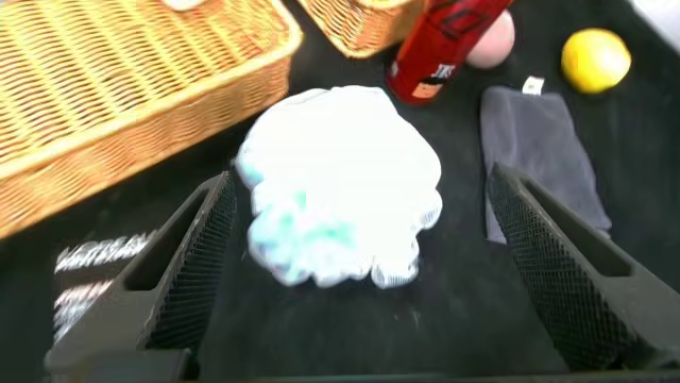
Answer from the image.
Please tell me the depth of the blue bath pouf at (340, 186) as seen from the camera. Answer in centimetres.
19.9 centimetres.
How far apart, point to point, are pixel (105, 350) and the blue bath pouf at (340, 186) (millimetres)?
147 millimetres.
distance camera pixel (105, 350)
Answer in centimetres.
6.2 centimetres.
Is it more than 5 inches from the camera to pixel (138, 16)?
Yes.
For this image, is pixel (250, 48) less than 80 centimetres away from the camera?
Yes.
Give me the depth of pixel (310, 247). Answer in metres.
0.216 metres.
